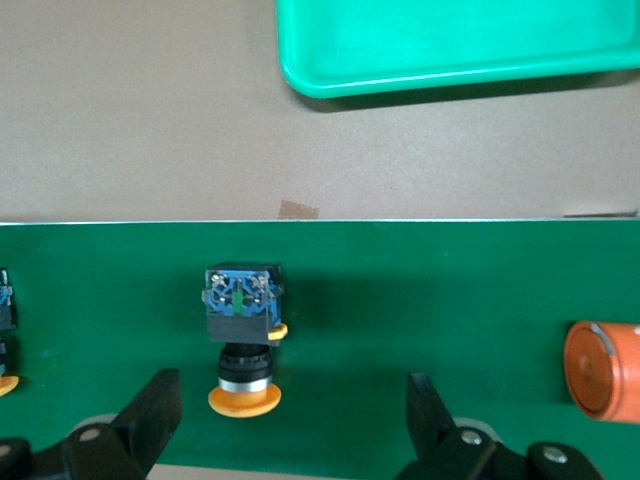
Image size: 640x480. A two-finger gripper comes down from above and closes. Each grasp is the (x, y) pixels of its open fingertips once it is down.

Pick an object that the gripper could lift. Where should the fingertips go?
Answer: [[202, 331], [307, 330]]

